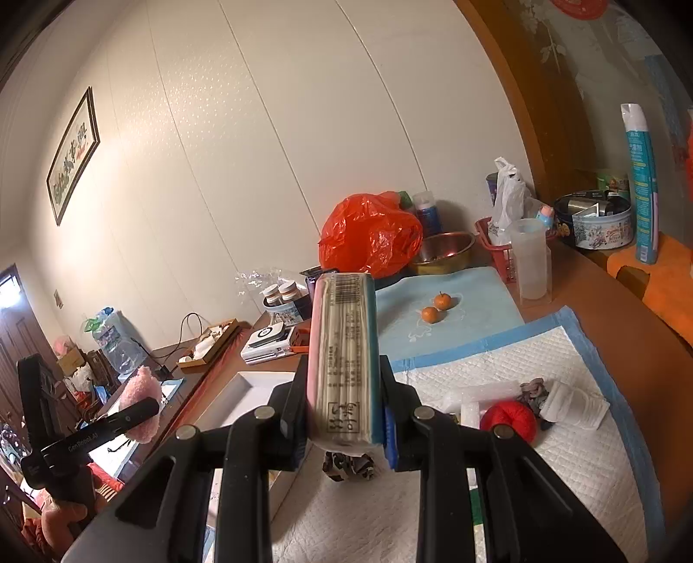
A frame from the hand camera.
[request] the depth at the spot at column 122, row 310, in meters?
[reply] 1.341 m, roughly.
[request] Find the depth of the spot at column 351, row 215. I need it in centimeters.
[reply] Depth: 64.5 cm.
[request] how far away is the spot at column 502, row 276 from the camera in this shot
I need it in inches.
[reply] I'd say 20.2 in.
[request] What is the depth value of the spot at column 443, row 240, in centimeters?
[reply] Maybe 69.3 cm.
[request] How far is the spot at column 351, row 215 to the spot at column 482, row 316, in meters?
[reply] The distance is about 0.389 m.
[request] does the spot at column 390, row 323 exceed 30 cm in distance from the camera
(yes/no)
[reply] yes
